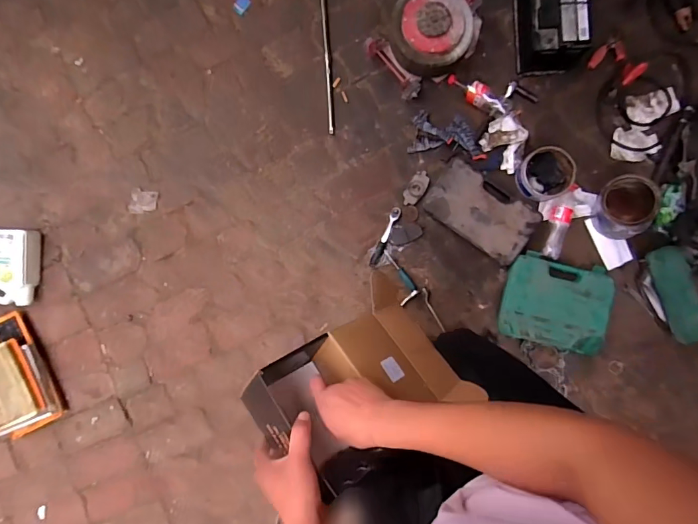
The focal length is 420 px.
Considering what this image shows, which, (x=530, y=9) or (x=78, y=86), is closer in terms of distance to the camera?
(x=530, y=9)

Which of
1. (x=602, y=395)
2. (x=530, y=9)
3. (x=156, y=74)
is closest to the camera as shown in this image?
(x=530, y=9)

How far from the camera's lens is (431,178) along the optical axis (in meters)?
1.26

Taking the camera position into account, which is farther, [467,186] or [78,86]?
[78,86]

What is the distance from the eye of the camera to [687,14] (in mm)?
1119

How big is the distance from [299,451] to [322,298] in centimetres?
87.8

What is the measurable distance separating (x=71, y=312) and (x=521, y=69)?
5.258 ft

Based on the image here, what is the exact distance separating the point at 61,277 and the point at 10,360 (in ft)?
0.91

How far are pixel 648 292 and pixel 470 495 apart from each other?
1117mm

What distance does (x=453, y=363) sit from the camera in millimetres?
921

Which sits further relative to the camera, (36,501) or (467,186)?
(36,501)

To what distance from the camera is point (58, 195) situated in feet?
4.59

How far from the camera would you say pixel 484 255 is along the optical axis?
126.8 cm

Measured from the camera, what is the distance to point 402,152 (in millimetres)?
1292

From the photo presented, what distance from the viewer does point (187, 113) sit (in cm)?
134.3

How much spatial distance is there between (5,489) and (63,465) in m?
0.21

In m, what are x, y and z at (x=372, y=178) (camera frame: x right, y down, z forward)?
(0.077, -0.264, 1.308)

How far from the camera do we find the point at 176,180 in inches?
54.01

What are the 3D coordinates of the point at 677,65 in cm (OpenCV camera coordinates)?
(97.7, -58.2, 116.3)

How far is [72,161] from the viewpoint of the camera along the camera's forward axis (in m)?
1.39

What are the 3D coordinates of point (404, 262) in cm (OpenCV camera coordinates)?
(17.6, 0.1, 129.6)

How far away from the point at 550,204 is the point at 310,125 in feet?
2.54

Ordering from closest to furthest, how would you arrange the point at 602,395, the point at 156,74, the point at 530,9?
1. the point at 530,9
2. the point at 602,395
3. the point at 156,74
